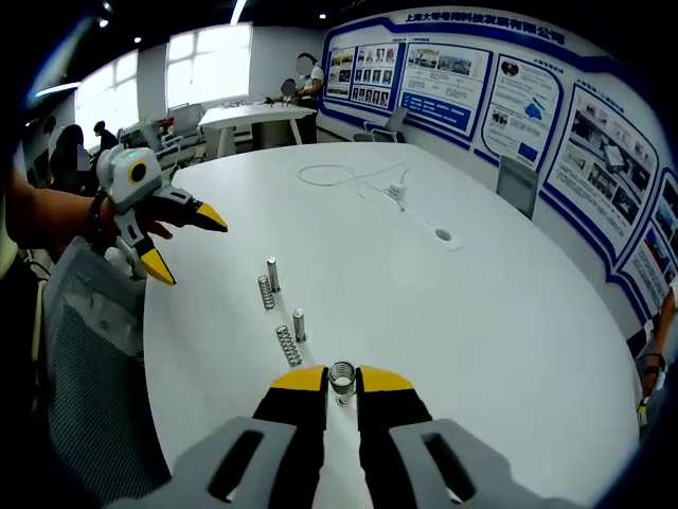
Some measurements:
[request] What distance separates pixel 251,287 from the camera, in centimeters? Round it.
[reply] About 31 cm from the camera.
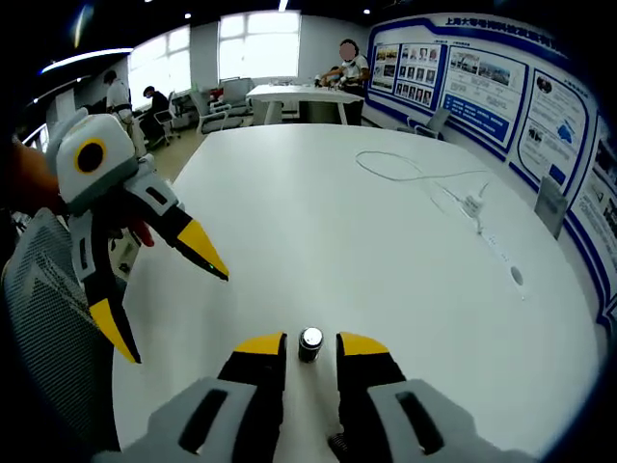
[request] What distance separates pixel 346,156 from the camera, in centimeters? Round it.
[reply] About 44 cm from the camera.
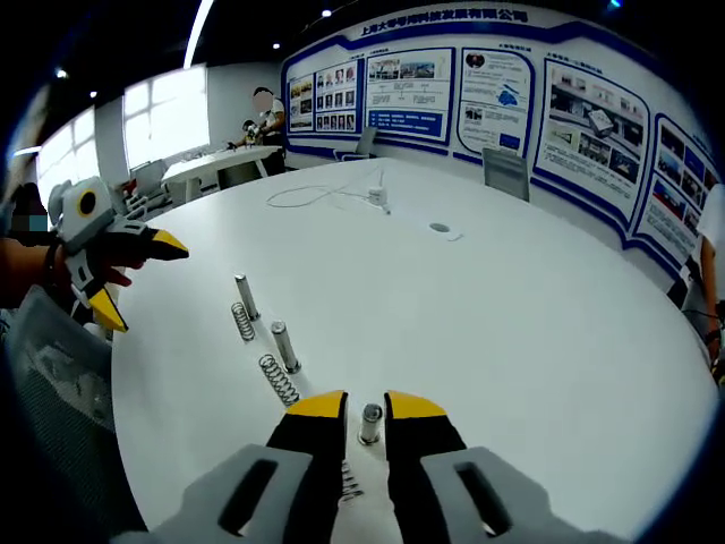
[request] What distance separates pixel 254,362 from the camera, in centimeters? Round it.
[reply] About 20 cm from the camera.
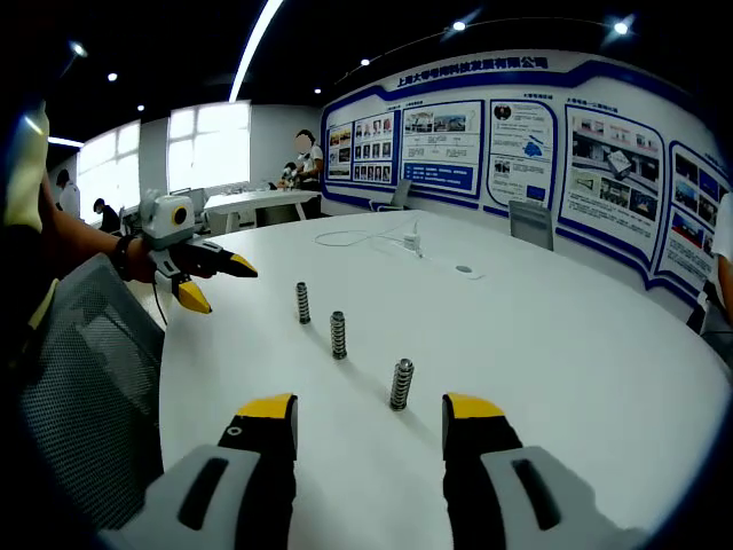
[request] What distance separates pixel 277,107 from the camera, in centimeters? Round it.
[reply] About 353 cm from the camera.
